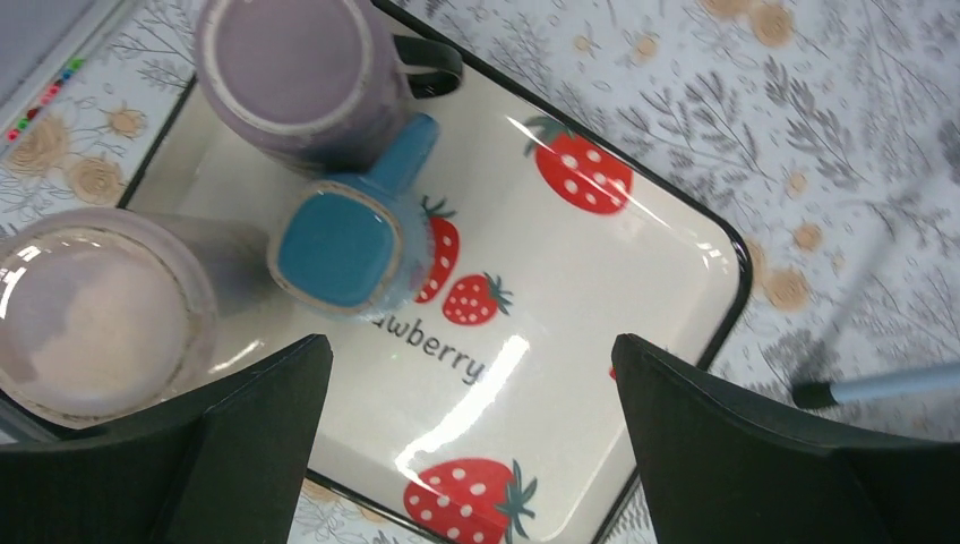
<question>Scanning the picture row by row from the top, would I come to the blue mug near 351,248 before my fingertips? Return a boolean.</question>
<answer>True.</answer>
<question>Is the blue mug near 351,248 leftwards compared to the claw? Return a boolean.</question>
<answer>true</answer>
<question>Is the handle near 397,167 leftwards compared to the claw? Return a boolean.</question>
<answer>true</answer>
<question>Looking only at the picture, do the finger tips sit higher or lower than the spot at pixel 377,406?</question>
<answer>In the picture, the finger tips appear higher than the spot at pixel 377,406.</answer>
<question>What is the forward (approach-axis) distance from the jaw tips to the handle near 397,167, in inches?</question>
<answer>It's 3.8 in.</answer>
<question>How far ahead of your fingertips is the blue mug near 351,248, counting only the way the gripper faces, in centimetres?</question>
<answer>It's 5.1 cm.</answer>
